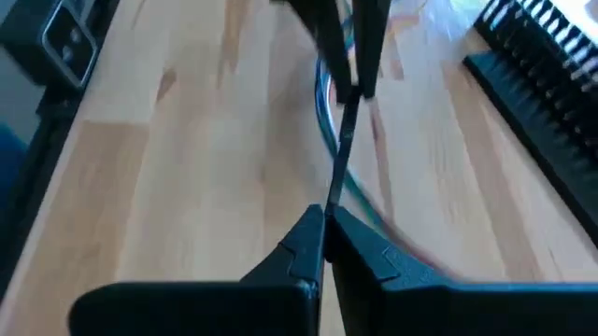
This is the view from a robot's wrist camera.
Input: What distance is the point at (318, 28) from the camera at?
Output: 135 mm.
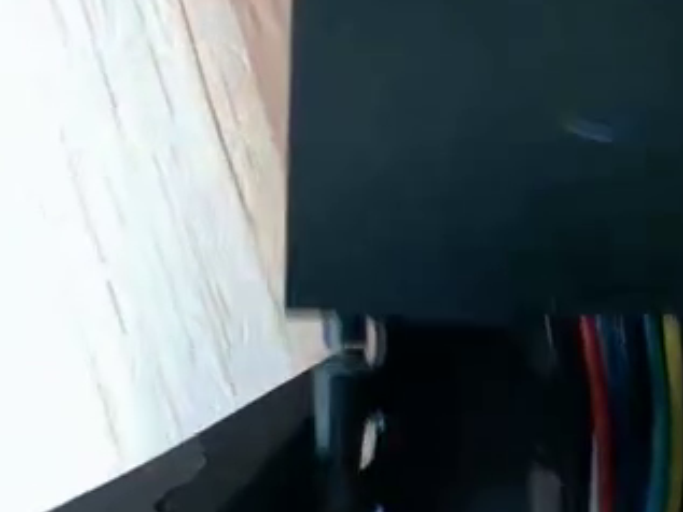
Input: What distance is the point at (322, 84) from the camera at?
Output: 76 mm.
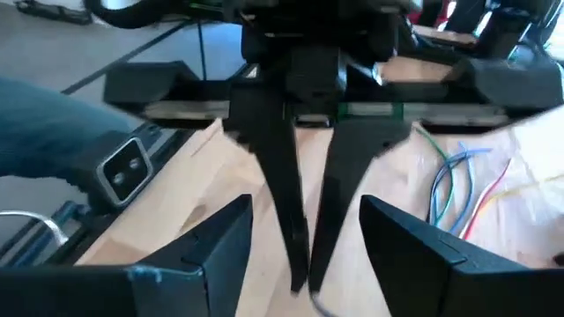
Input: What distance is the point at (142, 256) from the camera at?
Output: 208 mm.
